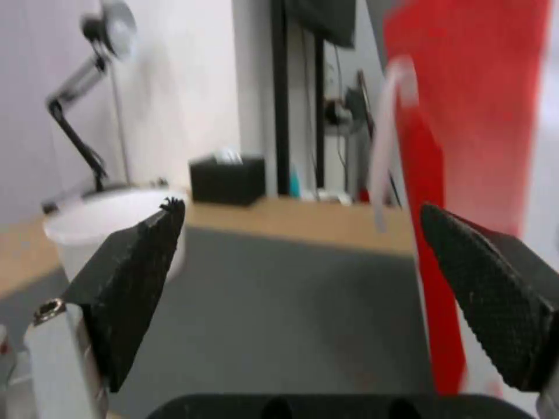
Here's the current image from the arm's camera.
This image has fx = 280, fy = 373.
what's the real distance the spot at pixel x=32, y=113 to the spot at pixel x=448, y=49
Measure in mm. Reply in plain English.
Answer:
The vector from the spot at pixel x=32, y=113 to the spot at pixel x=448, y=49 has a length of 1553 mm.
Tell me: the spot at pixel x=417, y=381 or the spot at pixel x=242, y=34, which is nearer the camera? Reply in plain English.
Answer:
Looking at the spot at pixel x=417, y=381 and the spot at pixel x=242, y=34, the camera sits closer to the spot at pixel x=417, y=381.
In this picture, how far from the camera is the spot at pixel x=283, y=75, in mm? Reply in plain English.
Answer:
The distance between the camera and the spot at pixel x=283, y=75 comes out to 958 mm.
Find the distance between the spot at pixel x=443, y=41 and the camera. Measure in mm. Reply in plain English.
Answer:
In camera coordinates, the spot at pixel x=443, y=41 has a depth of 205 mm.
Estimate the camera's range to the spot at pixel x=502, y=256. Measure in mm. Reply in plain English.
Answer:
The distance between the lens and the spot at pixel x=502, y=256 is 83 mm.
